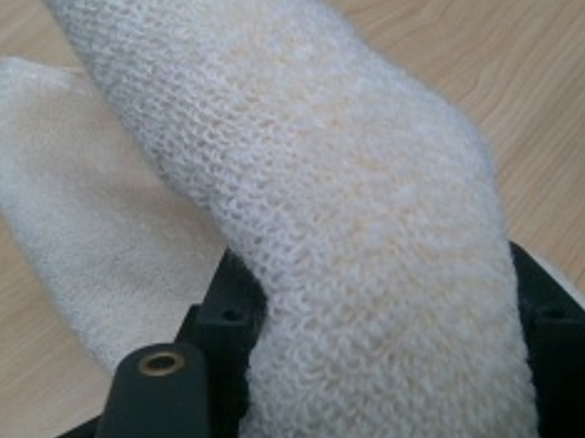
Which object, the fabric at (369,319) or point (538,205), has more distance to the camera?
point (538,205)
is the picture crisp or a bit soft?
it's a bit soft and low-res, without really crisp detail.
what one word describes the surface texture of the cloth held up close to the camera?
looped
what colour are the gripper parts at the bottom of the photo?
the gripper parts are black.
